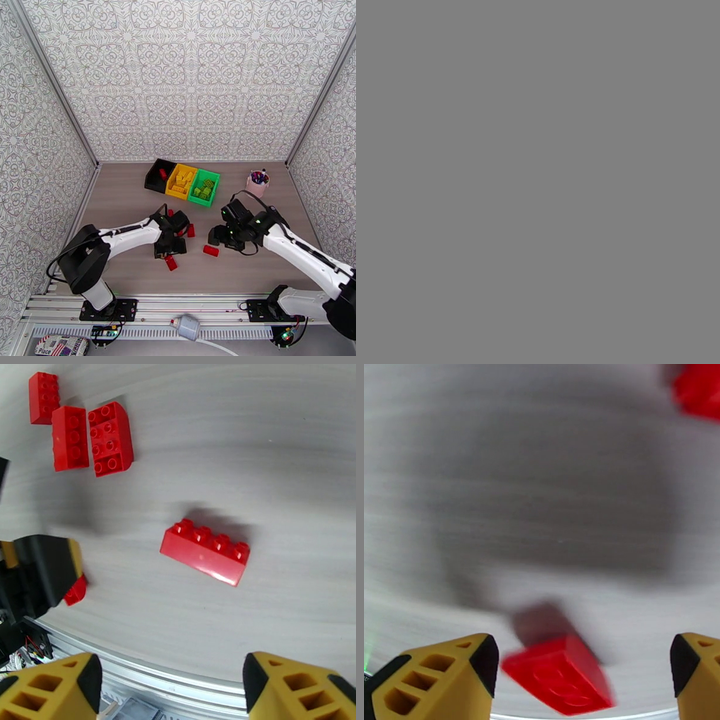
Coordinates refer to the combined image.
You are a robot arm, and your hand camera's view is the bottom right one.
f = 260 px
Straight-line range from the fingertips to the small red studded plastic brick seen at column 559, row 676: 18 millimeters.
